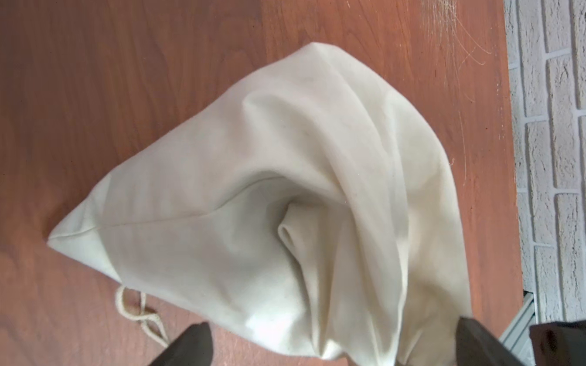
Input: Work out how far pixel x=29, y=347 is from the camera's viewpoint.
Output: 158 millimeters
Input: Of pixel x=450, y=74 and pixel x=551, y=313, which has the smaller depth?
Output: Pixel x=450, y=74
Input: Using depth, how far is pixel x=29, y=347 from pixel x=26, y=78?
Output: 117 millimeters
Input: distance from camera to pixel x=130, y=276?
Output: 147 millimeters
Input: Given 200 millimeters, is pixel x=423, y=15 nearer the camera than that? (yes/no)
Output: No
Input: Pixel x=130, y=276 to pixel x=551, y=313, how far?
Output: 812 millimeters
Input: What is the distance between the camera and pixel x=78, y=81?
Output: 165 millimeters
